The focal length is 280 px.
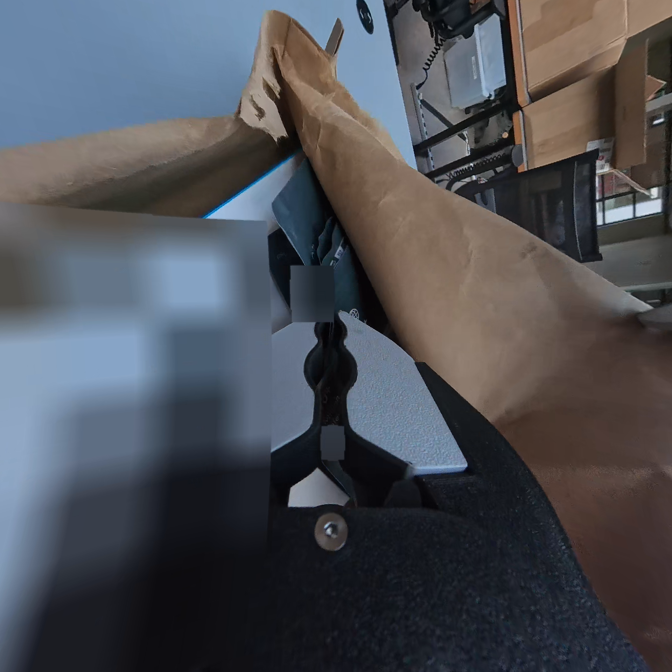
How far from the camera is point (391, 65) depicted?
37.9cm

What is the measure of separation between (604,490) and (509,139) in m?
2.182

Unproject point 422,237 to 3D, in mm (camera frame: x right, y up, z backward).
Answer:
(42, 47, -136)

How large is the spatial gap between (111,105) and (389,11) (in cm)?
210.9

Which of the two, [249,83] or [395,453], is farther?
[249,83]

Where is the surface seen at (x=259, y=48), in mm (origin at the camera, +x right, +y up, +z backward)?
(-35, 131, -128)

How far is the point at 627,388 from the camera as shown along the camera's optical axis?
0.417 ft

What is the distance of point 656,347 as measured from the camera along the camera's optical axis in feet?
0.426

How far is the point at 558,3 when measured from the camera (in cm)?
133.1

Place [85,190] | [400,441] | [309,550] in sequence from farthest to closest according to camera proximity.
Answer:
[85,190] > [400,441] > [309,550]

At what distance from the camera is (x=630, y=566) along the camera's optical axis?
0.105 m

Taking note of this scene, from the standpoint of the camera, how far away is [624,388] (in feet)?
0.419

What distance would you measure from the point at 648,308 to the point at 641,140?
1.876 metres

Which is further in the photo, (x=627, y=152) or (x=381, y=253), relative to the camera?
(x=627, y=152)

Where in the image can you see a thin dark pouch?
(332, 404)

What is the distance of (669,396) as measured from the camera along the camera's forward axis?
4.65 inches

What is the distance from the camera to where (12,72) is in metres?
0.123

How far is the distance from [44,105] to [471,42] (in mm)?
3826
